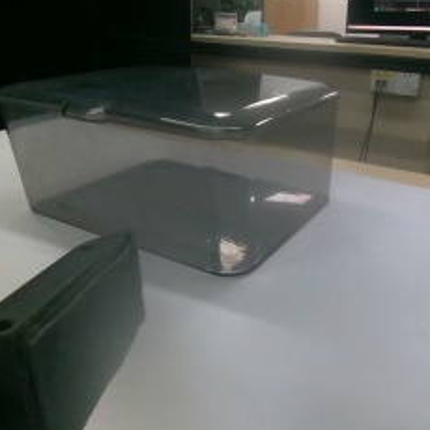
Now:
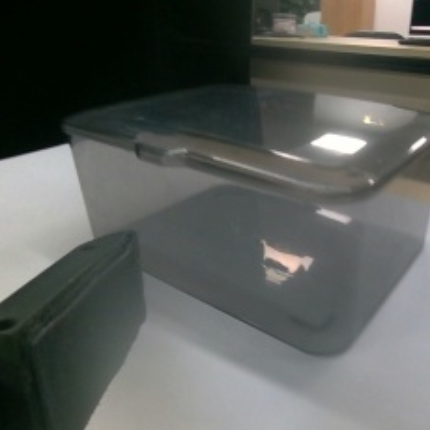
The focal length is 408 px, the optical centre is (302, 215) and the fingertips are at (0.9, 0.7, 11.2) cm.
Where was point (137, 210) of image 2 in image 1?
[70, 174]
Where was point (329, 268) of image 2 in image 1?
[226, 207]
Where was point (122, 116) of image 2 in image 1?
[50, 87]
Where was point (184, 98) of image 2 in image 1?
[110, 75]
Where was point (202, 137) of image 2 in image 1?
[121, 99]
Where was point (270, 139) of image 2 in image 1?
[179, 97]
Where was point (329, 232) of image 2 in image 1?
[228, 177]
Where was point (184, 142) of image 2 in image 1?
[105, 102]
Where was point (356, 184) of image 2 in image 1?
[245, 125]
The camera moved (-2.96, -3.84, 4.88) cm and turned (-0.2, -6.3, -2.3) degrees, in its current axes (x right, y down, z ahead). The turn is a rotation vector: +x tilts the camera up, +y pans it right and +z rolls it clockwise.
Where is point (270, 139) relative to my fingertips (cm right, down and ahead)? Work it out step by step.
In image 1: (179, 97)
Lens distortion: small
With the camera's turn undone = (179, 97) rotated by (0.2, 6.3, 2.3) degrees = (231, 95)
Disparity in y = 95 - 139 = -44 px
Pixels from centre = 95 - 215 = -120 px
Depth = (focal length * move down - pixels from centre * move ahead) / disparity = (408 * (-3.84) - (-120) * 4.88) / (-44) = (-1566.72 - (-585.6)) / (-44) = -981.12 / (-44) = 22.3 cm
Right of the camera = (x - centre x) * depth / focal length = (270 - 302) * 22.3 / 408 = -1.7 cm
Down from the camera = (y - centre y) * depth / focal length = (139 - 215) * 22.3 / 408 = -4.2 cm
From the fingertips = (right, down, depth) - fingertips = (-1.7, -4.2, 22.3) - (0.9, 0.7, 11.2) = (-2.6, -4.9, 11.1) cm
Between the fingers? no
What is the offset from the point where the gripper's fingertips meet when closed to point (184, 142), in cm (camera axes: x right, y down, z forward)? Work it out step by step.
In image 1: (105, 102)
Lens distortion: small
With the camera's turn undone = (105, 102) rotated by (0.2, 6.3, 2.3) degrees = (162, 99)
Disparity in y = 99 - 142 = -43 px
Pixels from centre = 99 - 215 = -116 px
Depth = (focal length * move down - pixels from centre * move ahead) / disparity = (408 * (-3.84) - (-116) * 4.88) / (-43) = (-1566.72 - (-566.08)) / (-43) = -1000.64 / (-43) = 23.3 cm
Right of the camera = (x - centre x) * depth / focal length = (184 - 302) * 23.3 / 408 = -6.7 cm
Down from the camera = (y - centre y) * depth / focal length = (142 - 215) * 23.3 / 408 = -4.2 cm
From the fingertips = (right, down, depth) - fingertips = (-6.7, -4.2, 23.3) - (0.9, 0.7, 11.2) = (-7.6, -4.9, 12.1) cm
Between the fingers? no
